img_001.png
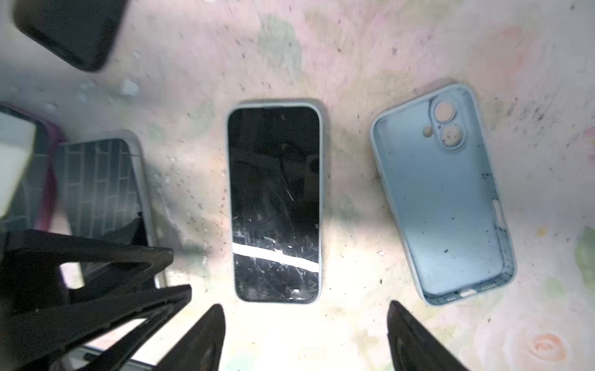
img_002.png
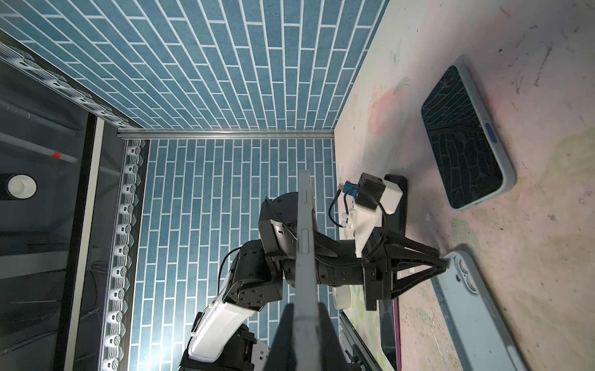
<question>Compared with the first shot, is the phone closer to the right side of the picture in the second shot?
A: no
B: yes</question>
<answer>B: yes</answer>
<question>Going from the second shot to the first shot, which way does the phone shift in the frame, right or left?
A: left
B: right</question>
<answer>A: left</answer>
